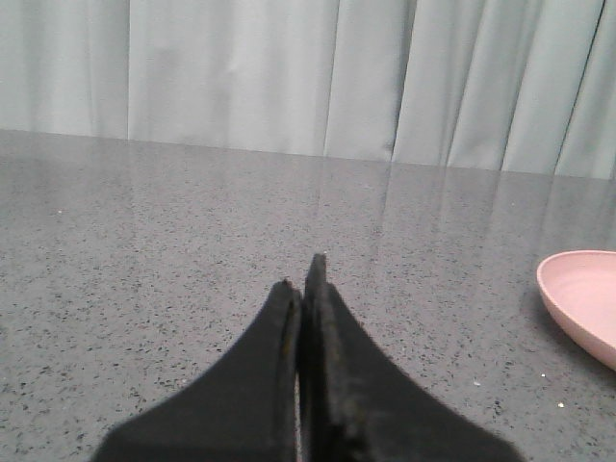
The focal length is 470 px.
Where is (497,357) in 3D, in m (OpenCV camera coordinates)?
(0.114, 0.089, 0.288)

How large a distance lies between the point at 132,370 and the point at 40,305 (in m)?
0.09

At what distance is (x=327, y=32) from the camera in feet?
2.34

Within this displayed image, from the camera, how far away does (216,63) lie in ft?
2.38

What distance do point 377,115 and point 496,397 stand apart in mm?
565

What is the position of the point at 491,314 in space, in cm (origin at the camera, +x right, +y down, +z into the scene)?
(12.9, 7.4, 33.6)

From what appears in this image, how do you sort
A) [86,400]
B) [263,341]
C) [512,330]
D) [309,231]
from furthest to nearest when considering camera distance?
[309,231] > [512,330] > [86,400] > [263,341]

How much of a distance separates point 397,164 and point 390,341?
0.52 m

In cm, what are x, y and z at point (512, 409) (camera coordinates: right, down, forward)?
(10.5, 10.3, 24.6)

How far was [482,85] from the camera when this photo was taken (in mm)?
755

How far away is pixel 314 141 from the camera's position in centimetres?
77.1

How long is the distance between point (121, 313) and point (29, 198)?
250 mm

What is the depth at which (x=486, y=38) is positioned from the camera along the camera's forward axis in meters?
0.73

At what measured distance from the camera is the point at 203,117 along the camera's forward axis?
2.469 feet

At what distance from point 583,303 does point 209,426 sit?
37.0 centimetres

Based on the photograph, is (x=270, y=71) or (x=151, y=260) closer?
(x=151, y=260)

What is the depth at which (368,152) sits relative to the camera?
2.564ft

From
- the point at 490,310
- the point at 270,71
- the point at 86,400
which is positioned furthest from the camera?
the point at 270,71

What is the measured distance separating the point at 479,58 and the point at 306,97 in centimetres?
27.5

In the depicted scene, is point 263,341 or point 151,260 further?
point 151,260

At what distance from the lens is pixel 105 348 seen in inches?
10.40

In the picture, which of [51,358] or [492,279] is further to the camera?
[492,279]

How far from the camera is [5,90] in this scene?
726 mm
